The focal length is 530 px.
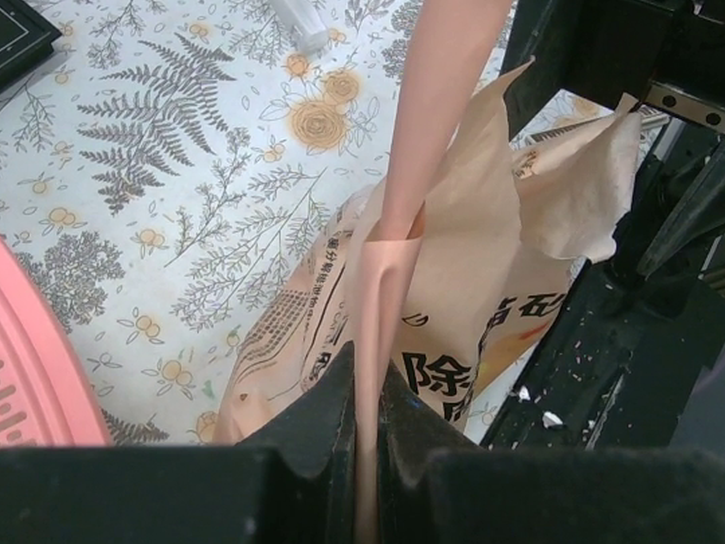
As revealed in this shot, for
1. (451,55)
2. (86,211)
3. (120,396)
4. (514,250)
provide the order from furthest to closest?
(86,211)
(120,396)
(514,250)
(451,55)

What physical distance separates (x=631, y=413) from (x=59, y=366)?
376 millimetres

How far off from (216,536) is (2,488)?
0.54 inches

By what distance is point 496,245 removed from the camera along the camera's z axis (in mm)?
156

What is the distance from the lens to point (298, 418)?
9.2cm

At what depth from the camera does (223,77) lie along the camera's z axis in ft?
1.36

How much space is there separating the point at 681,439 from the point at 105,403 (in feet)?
1.34

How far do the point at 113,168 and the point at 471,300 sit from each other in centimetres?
31.3

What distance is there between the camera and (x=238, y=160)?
1.293 feet

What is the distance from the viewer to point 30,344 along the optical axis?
9.85 inches

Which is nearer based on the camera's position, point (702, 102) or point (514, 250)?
point (514, 250)

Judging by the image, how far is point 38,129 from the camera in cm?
37.6

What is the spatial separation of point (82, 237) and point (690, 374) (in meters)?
0.46

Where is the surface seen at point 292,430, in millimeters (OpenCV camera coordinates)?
(-12, 26, 86)

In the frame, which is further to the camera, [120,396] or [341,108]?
[341,108]

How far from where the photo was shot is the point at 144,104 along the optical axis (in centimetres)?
39.6

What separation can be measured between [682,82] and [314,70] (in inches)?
10.98

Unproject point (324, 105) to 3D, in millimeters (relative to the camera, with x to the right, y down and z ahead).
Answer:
(-30, -131, 422)

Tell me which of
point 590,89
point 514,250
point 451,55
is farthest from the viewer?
point 590,89

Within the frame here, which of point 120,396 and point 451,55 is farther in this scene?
point 120,396

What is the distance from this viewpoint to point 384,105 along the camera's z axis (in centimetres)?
43.2

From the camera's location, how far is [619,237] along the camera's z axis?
428 millimetres

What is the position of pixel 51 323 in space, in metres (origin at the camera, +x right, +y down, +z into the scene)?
(-0.152, 0.025, 0.258)
